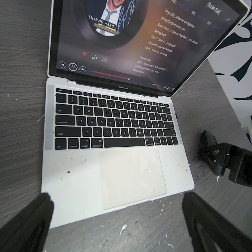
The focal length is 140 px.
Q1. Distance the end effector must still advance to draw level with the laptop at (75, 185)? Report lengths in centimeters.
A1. 8.6 cm

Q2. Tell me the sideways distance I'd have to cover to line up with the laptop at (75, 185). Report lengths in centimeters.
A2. 6.0 cm to the left

